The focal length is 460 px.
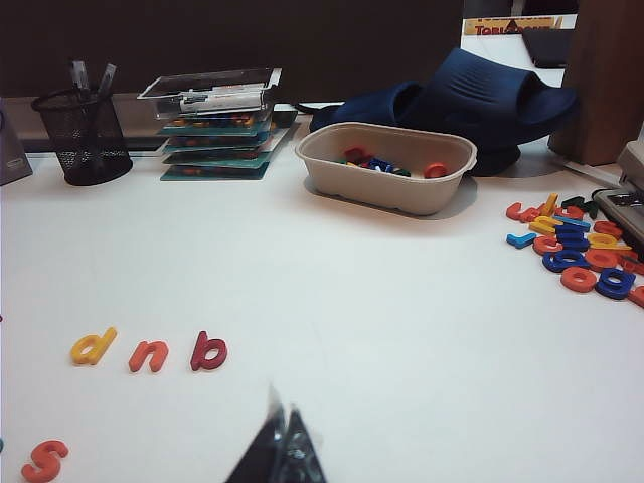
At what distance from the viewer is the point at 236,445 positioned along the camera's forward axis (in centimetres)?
26.8

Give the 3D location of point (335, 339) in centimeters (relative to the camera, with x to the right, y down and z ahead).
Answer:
(0.6, 7.2, 33.2)

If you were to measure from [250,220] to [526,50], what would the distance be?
0.780m

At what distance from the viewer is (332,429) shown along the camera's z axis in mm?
273

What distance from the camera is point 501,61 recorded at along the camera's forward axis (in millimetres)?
902

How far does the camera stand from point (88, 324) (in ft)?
1.190

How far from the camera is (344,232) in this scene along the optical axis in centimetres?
44.7

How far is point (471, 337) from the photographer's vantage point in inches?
12.78

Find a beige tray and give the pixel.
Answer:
(386,165)

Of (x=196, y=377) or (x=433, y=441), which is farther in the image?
(x=196, y=377)

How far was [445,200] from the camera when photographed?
1.474 ft

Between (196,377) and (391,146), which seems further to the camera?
(391,146)

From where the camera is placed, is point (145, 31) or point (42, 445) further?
point (145, 31)

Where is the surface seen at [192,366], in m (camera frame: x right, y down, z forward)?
(-0.093, 0.087, 0.315)

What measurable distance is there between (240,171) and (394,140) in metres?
0.195

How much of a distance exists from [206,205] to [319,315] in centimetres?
22.5

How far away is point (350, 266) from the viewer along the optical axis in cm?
40.2

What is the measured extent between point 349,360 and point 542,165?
364 millimetres
